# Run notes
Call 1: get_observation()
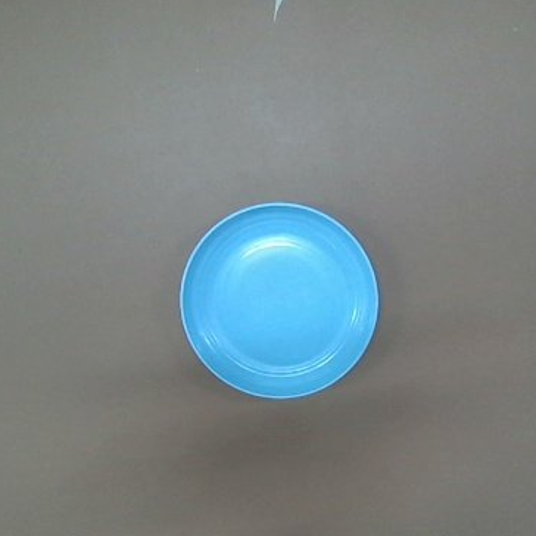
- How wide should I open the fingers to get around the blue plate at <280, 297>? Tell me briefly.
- My estimate is 7.8 in.
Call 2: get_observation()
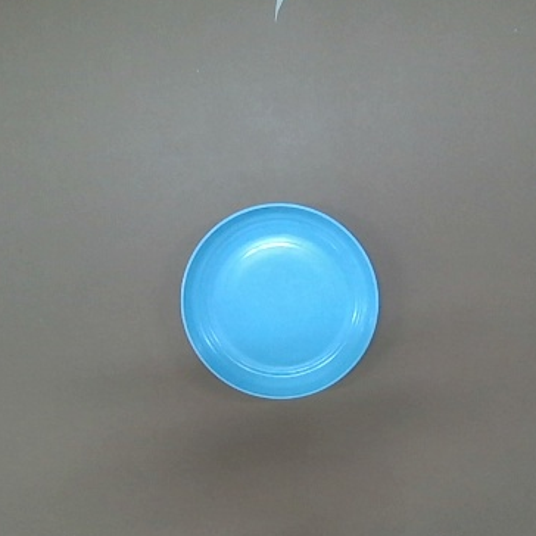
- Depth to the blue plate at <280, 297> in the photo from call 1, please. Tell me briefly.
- Maybe 23.1 in.
